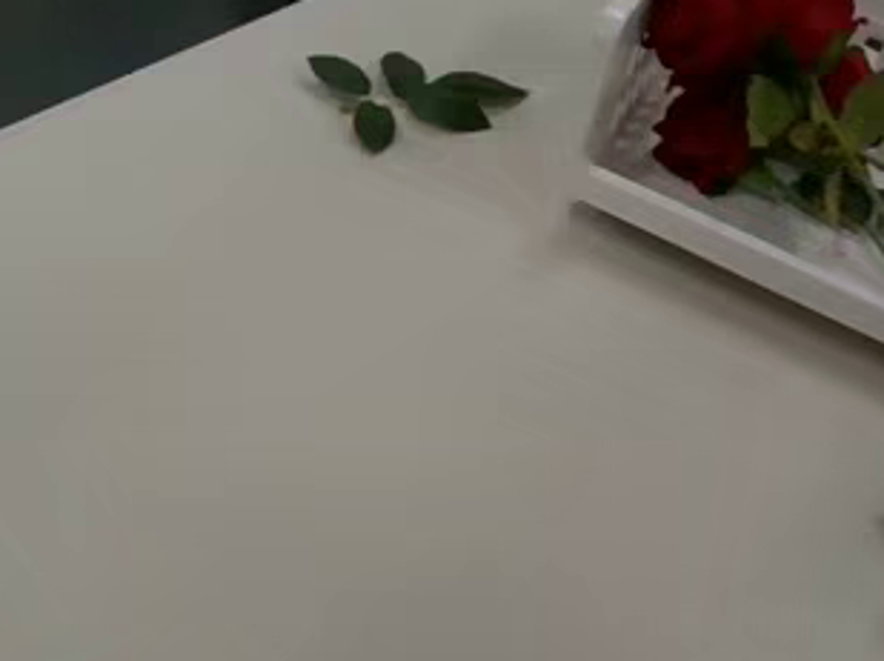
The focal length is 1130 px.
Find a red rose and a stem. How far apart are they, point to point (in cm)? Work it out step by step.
Red rose: at (702, 138), depth ≈ 72.9 cm
Stem: at (879, 164), depth ≈ 82.8 cm
Offset in the image plane ≈ 15.5 cm
Depth offset = 82.8 − 72.9 = 9.9 cm
Straight-line distance = √(offset in the image plane² + depth offset²) = √(15.5² + 9.9²) = 18.4 cm
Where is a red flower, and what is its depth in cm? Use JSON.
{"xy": [808, 12], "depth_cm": 70.4}
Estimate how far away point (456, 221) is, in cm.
67.5
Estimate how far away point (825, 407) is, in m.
0.643
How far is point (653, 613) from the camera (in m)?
0.514
